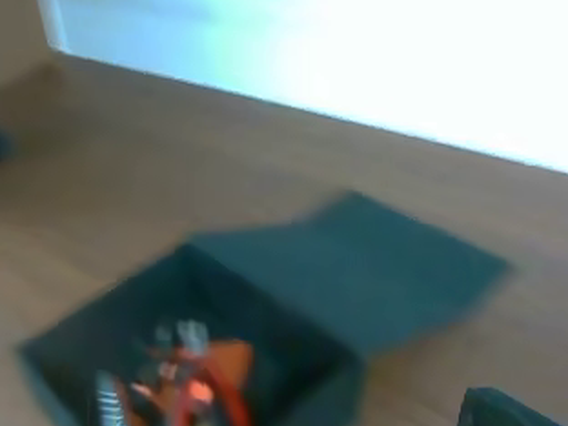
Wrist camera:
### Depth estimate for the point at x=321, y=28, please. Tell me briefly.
Estimated at 81.5 cm.

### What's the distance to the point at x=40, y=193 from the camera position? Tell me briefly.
It's roughly 75.1 cm from the lens.

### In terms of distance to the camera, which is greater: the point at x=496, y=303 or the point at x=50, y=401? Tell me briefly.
Looks like the point at x=496, y=303.

